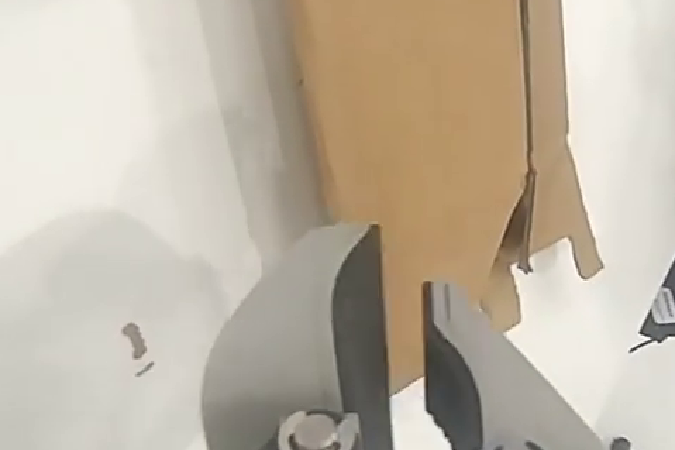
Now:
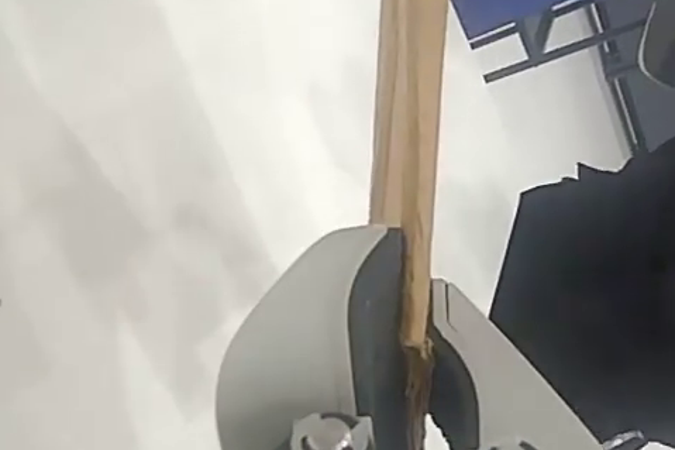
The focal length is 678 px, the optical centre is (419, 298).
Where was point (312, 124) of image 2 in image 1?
out of view
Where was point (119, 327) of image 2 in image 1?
hidden
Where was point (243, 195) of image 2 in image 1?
hidden
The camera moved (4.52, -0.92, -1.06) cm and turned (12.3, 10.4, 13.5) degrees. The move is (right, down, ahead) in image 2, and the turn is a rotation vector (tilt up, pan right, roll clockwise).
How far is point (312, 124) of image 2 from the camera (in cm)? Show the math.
Same point in image 1: out of view, so can't triangulate
Depth ≈ 32.8 cm
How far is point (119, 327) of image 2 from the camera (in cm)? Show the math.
Same point in image 1: hidden, so can't triangulate
Depth ≈ 21.0 cm
